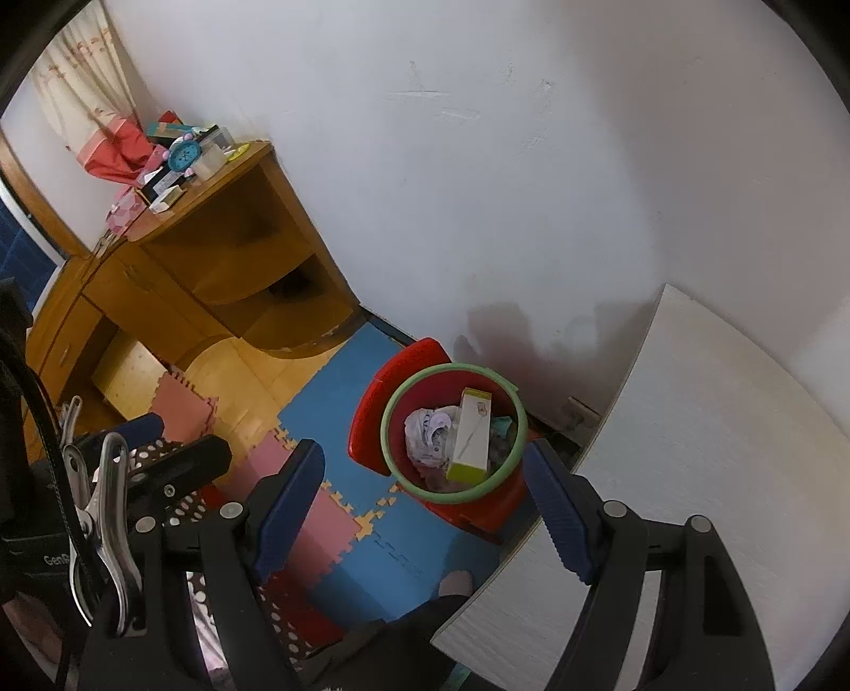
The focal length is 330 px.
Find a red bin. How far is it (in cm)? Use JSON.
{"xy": [372, 415], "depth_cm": 55.0}
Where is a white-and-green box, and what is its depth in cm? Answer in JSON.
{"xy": [470, 436], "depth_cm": 46.2}
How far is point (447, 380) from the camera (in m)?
0.572
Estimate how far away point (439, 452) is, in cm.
52.9
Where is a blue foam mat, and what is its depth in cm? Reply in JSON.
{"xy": [340, 383], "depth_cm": 107.8}
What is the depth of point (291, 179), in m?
0.671
